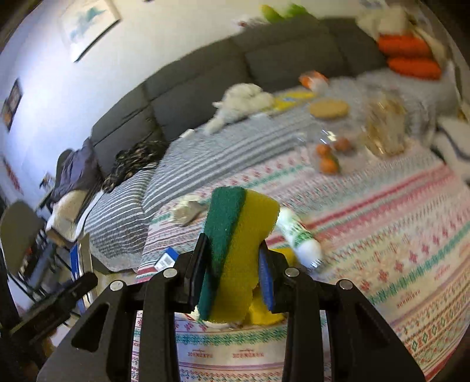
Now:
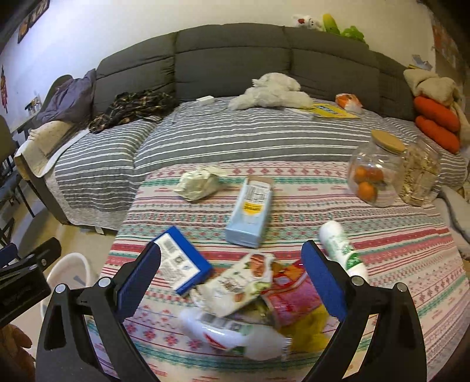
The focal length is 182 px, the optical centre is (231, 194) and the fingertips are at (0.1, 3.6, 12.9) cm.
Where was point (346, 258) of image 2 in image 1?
[293, 238]
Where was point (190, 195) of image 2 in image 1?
[180, 221]
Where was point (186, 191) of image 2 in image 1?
[176, 219]
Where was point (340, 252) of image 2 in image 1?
[286, 235]
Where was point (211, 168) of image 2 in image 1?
[187, 197]
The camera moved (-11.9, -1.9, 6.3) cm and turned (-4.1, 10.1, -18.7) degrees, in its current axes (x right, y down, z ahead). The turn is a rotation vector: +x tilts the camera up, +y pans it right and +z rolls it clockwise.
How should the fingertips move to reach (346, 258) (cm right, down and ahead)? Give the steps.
In image 1: (293, 238)
Lens distortion: too large to triangulate
Depth ≈ 17.9 cm
Right of the camera ≈ 14.1 cm
Down from the camera ≈ 7.8 cm
Offset = (right, down, depth) − fingertips = (14.1, 7.8, 17.9) − (0.1, 3.6, 12.9) = (14.0, 4.2, 5.0) cm
Would the fingertips close on that exact spot? no
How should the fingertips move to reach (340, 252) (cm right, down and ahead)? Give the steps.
In image 1: (286, 235)
Lens distortion: too large to triangulate
Depth ≈ 18.9 cm
Right of the camera ≈ 13.7 cm
Down from the camera ≈ 7.3 cm
Offset = (right, down, depth) − fingertips = (13.7, 7.3, 18.9) − (0.1, 3.6, 12.9) = (13.6, 3.7, 6.0) cm
Would the fingertips close on that exact spot? no
